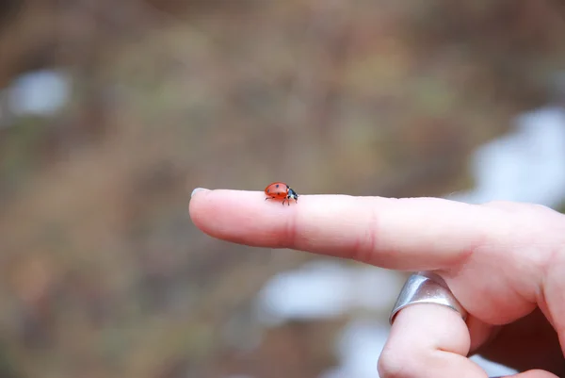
How far from the camera would you say the silver ring at (427, 294) is? (Unit: centimetres) 21.7
